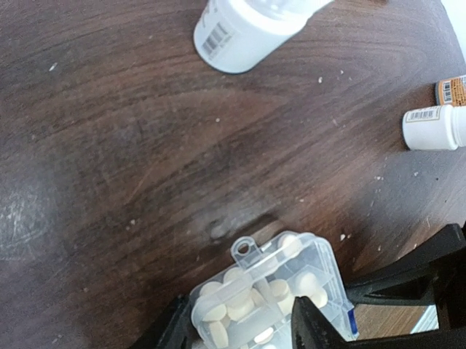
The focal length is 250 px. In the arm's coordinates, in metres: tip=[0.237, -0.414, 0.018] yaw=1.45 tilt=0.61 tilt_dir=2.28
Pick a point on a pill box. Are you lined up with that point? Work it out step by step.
Pill box: at (243, 305)
Spot straight below the gripper: (242, 308)
Gap right in the image ≈ 0.000 m
Gap up in the image ≈ 0.003 m
Image right, in the arm's axes = (cos(yaw), sin(yaw)) = (cos(1.45), sin(1.45)) = (0.121, 0.993)
Image up, in the arm's axes = (-sin(yaw), cos(yaw)) = (-0.993, 0.121)
Move = gap right · image right + gap up · image up = 0.000 · (0.121, 0.993) + 0.003 · (-0.993, 0.121) = (-0.003, 0.000) m
New position = tip + move = (0.237, -0.414) + (-0.003, 0.000) = (0.234, -0.414) m
Length of the move = √((-0.003)² + 0.000²) = 0.003 m
Lined up (within 0.02 m)? 0.003 < 0.02, so yes
